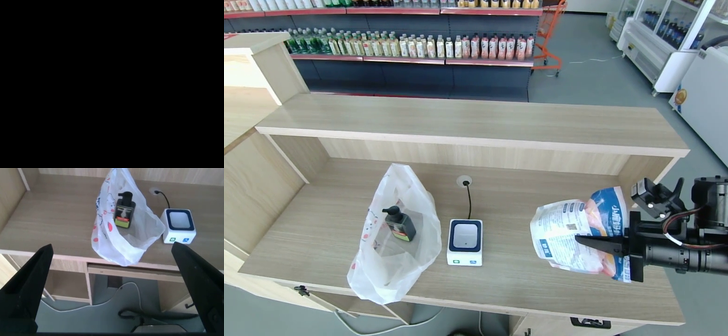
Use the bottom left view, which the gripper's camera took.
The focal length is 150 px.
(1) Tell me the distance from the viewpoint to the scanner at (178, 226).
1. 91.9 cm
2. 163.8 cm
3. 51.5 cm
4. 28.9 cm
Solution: 3. 51.5 cm
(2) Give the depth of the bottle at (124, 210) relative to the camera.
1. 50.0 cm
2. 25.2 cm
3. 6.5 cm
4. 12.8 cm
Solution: 1. 50.0 cm
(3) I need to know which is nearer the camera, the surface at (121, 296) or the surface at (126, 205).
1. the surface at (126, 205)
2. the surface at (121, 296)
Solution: 1. the surface at (126, 205)
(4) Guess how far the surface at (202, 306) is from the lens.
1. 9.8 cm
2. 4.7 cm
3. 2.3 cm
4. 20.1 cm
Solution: 1. 9.8 cm
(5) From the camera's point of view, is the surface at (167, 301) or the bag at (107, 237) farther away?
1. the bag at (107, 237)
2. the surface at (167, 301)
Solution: 2. the surface at (167, 301)
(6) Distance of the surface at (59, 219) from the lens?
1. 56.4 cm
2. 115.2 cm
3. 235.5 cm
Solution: 1. 56.4 cm
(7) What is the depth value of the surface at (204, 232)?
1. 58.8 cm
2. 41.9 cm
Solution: 1. 58.8 cm
